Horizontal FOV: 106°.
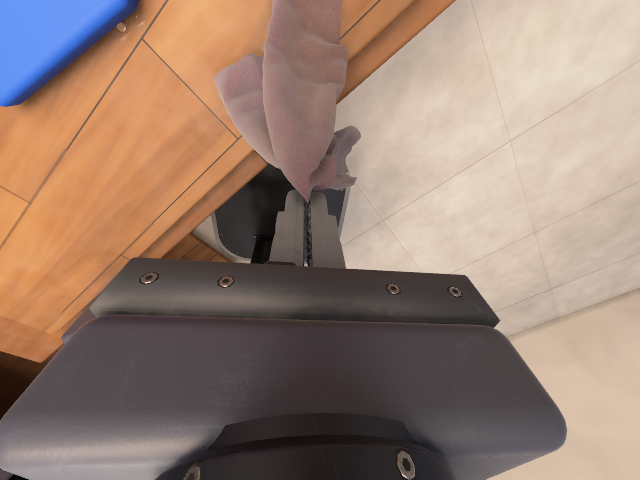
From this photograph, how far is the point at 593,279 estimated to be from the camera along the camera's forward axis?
1556mm

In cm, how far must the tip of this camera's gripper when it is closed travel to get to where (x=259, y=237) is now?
77.7

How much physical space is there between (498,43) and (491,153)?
1.270 ft

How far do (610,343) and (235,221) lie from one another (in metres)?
2.404

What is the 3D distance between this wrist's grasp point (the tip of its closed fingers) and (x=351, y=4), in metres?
0.191

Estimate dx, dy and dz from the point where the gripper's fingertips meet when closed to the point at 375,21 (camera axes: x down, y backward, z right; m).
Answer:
(-0.173, -0.055, 0.060)

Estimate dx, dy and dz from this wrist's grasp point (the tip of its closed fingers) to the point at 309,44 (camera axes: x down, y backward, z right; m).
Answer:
(-0.147, -0.048, 0.001)

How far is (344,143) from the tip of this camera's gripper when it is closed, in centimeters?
10.5

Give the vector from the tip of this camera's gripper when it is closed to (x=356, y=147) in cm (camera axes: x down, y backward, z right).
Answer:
(-35.3, -82.0, 15.8)

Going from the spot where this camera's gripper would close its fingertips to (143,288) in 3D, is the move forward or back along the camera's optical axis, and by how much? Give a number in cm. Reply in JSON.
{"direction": "back", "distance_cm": 9.7}

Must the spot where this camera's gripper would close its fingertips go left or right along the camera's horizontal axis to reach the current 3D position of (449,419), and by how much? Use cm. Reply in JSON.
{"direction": "right", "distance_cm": 3.5}

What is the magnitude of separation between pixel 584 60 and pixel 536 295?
54.27 inches

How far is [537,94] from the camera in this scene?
90.0cm

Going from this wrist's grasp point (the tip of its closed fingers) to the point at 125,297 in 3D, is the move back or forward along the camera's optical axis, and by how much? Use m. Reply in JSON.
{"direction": "back", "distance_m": 0.100}

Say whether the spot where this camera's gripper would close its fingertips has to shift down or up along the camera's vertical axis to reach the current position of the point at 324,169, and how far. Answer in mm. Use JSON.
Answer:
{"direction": "up", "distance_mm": 19}

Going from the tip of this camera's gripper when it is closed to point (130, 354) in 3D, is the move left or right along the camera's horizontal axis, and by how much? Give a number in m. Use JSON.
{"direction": "left", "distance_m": 0.030}

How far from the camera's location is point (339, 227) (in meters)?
0.909

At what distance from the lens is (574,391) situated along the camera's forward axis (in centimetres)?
152.7

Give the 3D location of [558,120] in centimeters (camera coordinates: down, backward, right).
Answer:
(-47.6, -96.0, 95.0)

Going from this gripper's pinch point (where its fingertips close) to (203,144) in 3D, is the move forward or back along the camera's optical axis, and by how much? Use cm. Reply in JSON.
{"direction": "forward", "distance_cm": 11.0}
